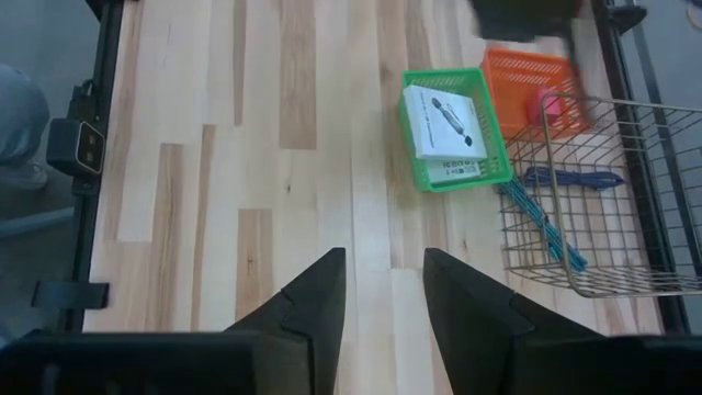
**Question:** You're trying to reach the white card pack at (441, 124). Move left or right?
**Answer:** right

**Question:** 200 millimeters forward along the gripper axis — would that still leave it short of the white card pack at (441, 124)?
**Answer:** Yes

